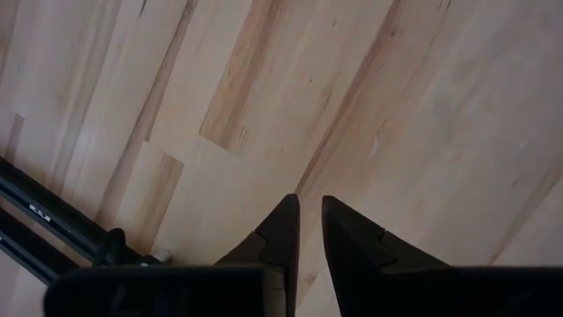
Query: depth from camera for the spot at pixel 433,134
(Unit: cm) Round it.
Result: 19
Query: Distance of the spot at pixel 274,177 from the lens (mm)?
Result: 220
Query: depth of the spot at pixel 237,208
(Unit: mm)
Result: 231
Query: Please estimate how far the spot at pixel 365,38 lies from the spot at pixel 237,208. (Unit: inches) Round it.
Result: 6
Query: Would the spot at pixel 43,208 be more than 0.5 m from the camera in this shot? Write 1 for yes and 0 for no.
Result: 0
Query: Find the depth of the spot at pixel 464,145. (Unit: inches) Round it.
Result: 7
